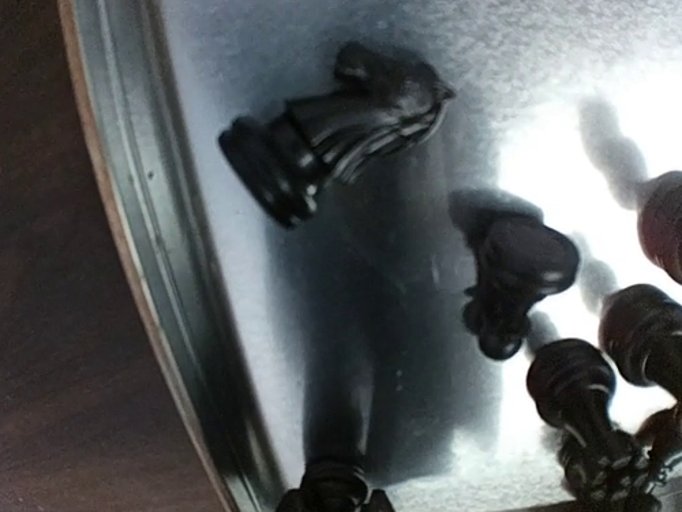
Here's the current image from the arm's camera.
- Point (x=540, y=423) or the black knight at pixel (x=334, y=135): which one is nearer the camera?
- the black knight at pixel (x=334, y=135)
- How far from the camera would you say point (x=377, y=374) is?
- roughly 0.086 m
- Along the viewing direction, how far away is point (x=464, y=90)?
- roughly 0.066 m
- Camera-to-point (x=259, y=494) range?
- roughly 0.094 m
- which one closer to camera, point (x=82, y=366) or point (x=40, y=63)?
- point (x=40, y=63)
- Checking: how far is point (x=251, y=77) from my camera right now?
- roughly 0.068 m
